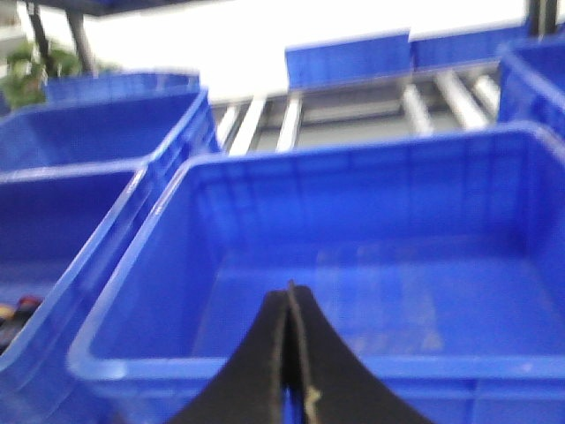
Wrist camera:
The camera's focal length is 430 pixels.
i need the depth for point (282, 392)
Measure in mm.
72 mm

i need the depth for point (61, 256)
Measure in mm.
688 mm

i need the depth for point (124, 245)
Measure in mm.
490 mm

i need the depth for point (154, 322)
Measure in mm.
428 mm

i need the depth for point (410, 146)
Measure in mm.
516 mm

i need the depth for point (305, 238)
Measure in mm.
613 mm

